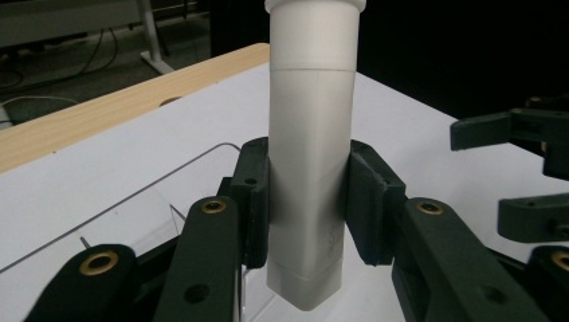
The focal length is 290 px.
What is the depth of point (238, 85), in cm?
39.6
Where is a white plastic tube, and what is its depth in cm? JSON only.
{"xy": [313, 23], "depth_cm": 8.4}
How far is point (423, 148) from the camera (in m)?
0.347
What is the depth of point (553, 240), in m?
0.145
